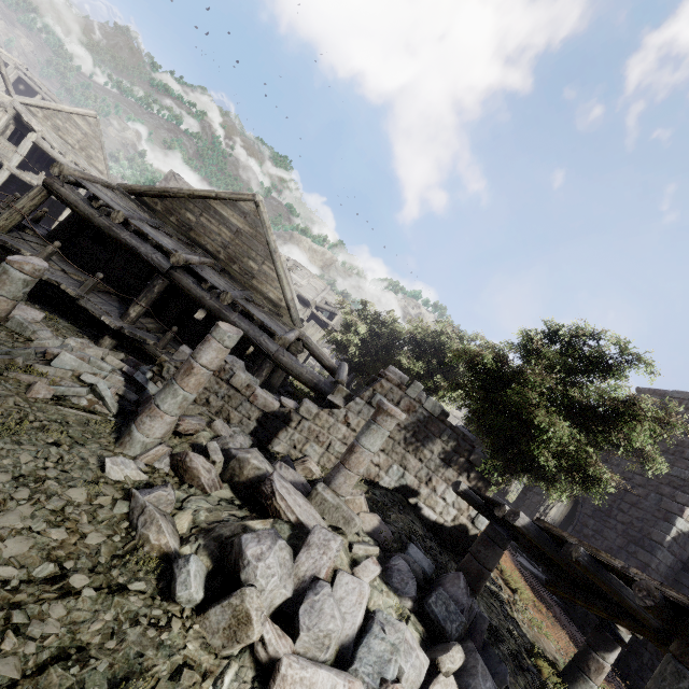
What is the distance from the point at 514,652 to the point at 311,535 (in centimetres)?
588

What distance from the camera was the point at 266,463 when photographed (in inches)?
260

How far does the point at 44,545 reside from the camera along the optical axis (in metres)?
3.76

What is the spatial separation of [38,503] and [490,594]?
10.3 m

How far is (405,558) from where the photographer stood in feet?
20.9

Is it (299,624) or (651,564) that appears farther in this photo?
(651,564)

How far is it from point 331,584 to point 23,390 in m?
6.16

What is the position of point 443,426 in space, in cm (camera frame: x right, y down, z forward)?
(277, 232, 969)

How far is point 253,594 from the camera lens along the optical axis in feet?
12.6

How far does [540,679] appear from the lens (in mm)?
6879

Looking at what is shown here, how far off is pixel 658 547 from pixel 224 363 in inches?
615

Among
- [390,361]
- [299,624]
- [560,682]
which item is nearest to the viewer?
[299,624]

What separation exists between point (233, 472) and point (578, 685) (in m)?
8.71

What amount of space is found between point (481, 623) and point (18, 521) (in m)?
7.07

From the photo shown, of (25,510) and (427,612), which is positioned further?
(427,612)

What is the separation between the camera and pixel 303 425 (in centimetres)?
911

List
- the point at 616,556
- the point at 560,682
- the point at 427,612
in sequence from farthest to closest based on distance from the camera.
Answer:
the point at 616,556 → the point at 560,682 → the point at 427,612

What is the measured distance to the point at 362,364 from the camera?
86.3 ft

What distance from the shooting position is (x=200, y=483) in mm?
5801

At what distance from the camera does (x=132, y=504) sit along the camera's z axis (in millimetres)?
4770

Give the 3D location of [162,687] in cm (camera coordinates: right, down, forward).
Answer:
(-167, 314, 316)

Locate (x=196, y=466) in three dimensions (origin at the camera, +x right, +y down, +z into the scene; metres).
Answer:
(-2.54, 2.09, 5.90)
